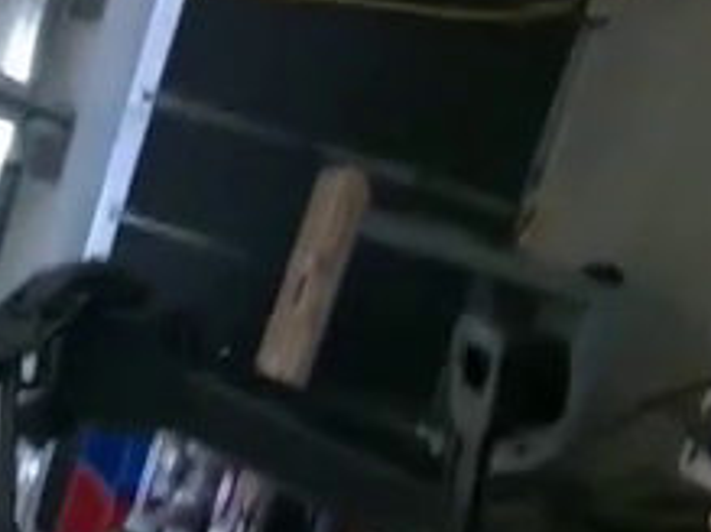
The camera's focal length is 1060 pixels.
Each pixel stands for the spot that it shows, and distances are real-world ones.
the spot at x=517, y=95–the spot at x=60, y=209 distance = 1.96 metres
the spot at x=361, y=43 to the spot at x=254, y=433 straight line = 3.89 metres
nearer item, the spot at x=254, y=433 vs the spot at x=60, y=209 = The spot at x=254, y=433
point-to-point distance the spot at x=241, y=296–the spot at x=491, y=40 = 1.37 metres
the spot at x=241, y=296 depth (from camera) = 4.36 metres
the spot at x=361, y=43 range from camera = 4.28 metres
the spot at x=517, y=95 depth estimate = 4.27 metres
